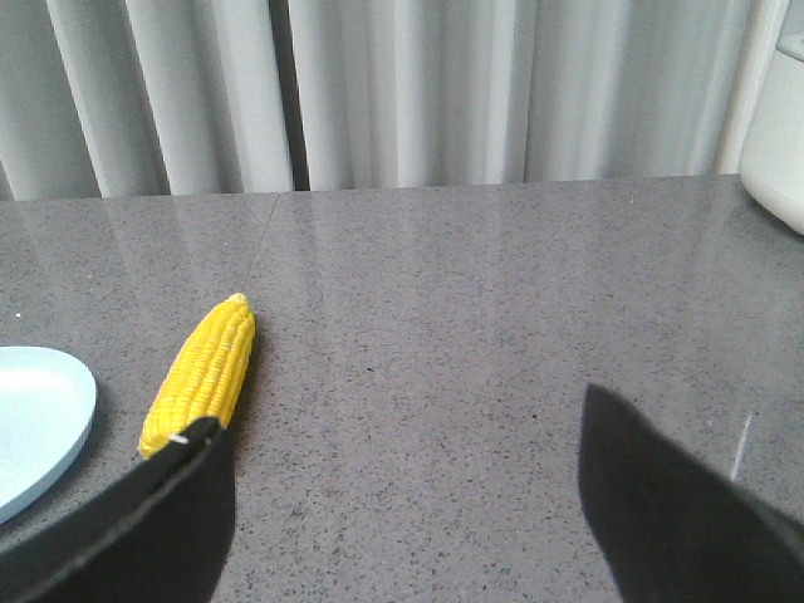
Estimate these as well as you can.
Q: Which of the image's two halves, left or right, should you print if you want the corn at (202,383) in the print?
A: left
Q: Would taping a card over the right half of the image leave the plate at (48,392) mostly uncovered?
A: yes
